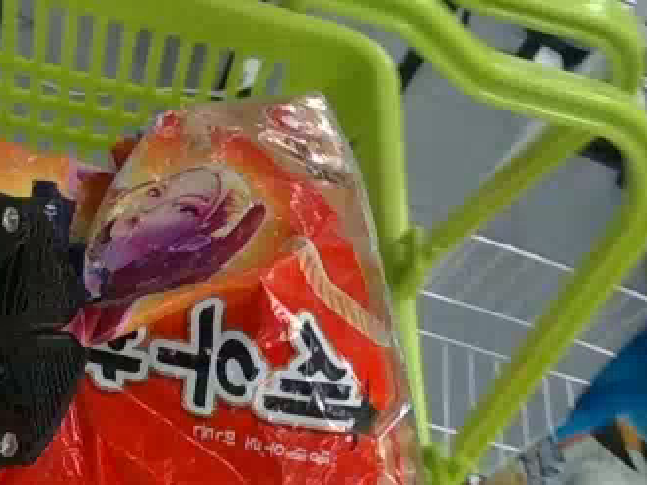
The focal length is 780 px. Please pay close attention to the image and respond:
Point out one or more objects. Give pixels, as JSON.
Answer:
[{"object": "red-orange snack bag", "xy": [261, 393]}]

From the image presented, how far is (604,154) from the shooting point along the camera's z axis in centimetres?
218.2

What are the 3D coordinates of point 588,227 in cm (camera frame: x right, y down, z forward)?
(68.5, -3.7, 200.5)

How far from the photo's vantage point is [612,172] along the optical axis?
2144 mm

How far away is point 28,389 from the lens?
155 mm

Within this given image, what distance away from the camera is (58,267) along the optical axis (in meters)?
0.166

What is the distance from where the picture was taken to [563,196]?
6.677 feet

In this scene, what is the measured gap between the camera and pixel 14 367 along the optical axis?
0.499 ft

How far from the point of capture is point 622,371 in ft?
1.630

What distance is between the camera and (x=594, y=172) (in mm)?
2126

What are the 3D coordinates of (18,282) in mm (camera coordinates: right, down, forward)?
(-60, 8, 154)
